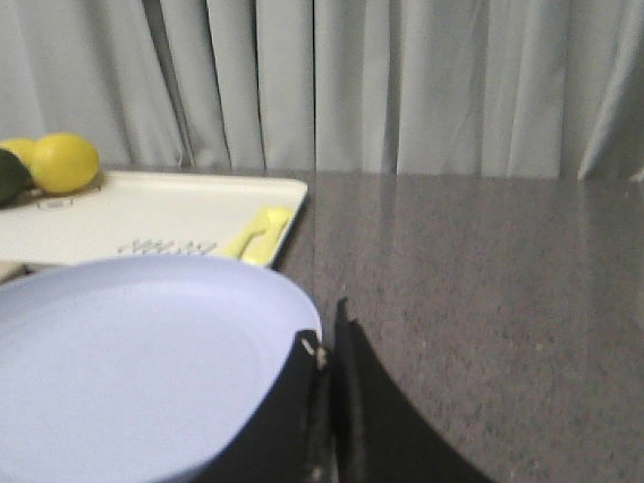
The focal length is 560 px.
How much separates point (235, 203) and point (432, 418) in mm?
388

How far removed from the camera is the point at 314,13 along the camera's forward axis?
70.0cm

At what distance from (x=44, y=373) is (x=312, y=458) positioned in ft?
1.009

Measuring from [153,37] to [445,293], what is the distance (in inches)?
20.60

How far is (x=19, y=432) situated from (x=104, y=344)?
79 mm

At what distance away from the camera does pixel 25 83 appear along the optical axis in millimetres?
767

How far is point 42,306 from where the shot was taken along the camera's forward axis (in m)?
0.377

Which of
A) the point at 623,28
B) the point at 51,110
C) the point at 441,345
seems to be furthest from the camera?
the point at 51,110

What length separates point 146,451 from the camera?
27.2 cm

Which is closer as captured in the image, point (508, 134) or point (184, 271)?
point (184, 271)

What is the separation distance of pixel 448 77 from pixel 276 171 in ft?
0.852

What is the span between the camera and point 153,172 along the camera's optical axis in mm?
693

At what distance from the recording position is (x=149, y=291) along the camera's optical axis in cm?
40.3

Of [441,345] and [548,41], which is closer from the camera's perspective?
[441,345]

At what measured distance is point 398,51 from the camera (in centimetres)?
70.7

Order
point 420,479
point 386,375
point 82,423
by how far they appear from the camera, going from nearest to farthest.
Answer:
point 420,479
point 386,375
point 82,423

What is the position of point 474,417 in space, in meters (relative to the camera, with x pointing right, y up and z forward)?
(0.080, -0.092, 0.300)

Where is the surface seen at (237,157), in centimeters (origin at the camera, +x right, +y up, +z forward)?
(-12.0, 12.0, 78.8)

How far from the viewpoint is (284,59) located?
0.723 m

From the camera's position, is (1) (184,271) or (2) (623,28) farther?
(2) (623,28)

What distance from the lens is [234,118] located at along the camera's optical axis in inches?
30.08

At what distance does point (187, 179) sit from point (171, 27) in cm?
20.7

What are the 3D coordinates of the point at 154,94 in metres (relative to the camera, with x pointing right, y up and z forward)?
(-0.225, 0.197, 0.744)
